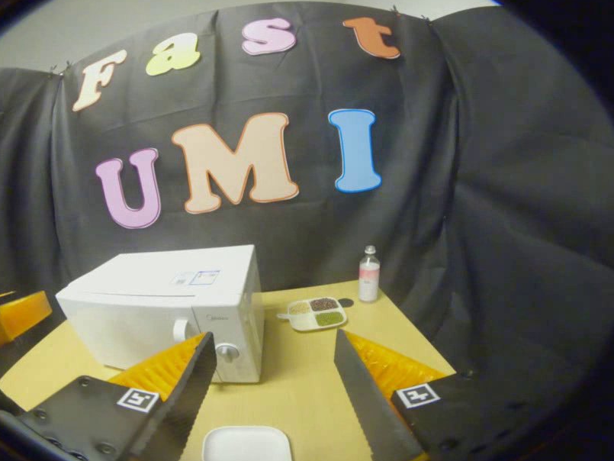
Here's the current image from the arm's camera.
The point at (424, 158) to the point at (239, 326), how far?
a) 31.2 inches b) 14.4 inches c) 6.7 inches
a)
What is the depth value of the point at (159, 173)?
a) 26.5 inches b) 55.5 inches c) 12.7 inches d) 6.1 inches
a)
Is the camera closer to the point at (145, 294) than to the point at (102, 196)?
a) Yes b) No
a)
